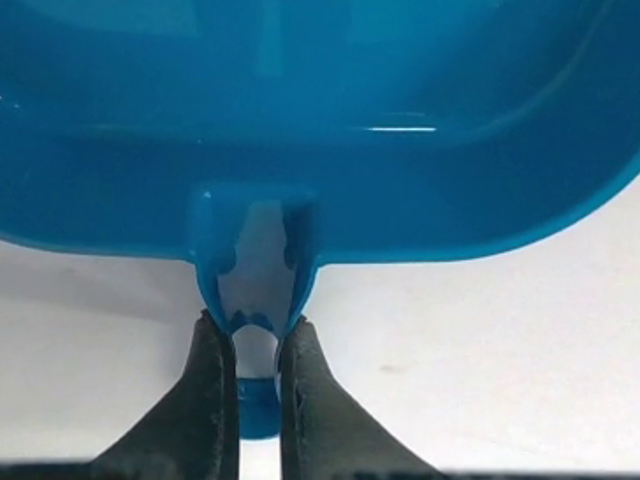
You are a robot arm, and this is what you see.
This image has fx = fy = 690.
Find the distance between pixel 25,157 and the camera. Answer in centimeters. It's roughly 11.6 cm from the lens.
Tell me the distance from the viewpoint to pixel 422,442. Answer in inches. Roughly 7.5 in from the viewpoint.
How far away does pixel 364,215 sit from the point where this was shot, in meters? It's roughly 0.118 m from the lens.
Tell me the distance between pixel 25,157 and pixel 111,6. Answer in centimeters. The distance is about 3.0 cm.
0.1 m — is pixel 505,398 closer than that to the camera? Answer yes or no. No
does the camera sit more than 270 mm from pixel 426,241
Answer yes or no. No
